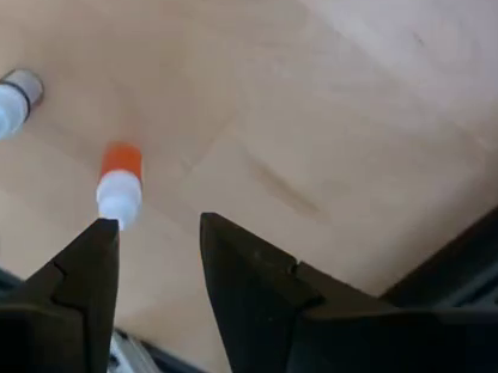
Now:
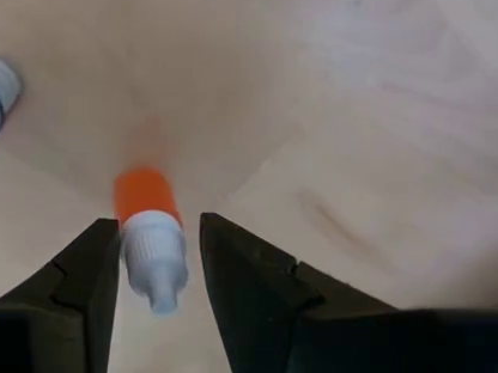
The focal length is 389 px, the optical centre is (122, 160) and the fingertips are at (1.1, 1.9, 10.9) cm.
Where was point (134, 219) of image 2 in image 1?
[109, 176]
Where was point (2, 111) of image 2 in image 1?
[29, 105]
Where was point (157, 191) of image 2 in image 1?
[134, 158]
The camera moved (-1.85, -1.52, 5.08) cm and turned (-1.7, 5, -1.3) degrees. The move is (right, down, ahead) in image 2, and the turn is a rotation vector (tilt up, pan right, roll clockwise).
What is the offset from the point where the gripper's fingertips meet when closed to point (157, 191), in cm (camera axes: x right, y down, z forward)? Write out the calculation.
Same point in image 1: (134, 158)
Lens distortion: small
With the camera's turn undone = (134, 158) rotated by (1.7, -5, 1.3) degrees = (100, 146)
Shift in x = 100 - 157 = -57 px
Pixels from centre = 100 - 122 = -22 px
Depth = (focal length * move right - pixels from centre * move ahead) / shift = (389 * (-1.85) - (-22) * 5.08) / (-57) = (-719.65 - (-111.76)) / (-57) = -607.89 / (-57) = 10.7 cm
Right of the camera = (x - centre x) * depth / focal length = (157 - 122) * 10.7 / 389 = 1.0 cm
Down from the camera = (y - centre y) * depth / focal length = (191 - 160) * 10.7 / 389 = 0.9 cm
Offset = (right, down, depth) - fingertips = (1.0, 0.9, 10.7) - (1.1, 1.9, 10.9) = (-0.1, -1.0, -0.2) cm
Between the fingers? maybe
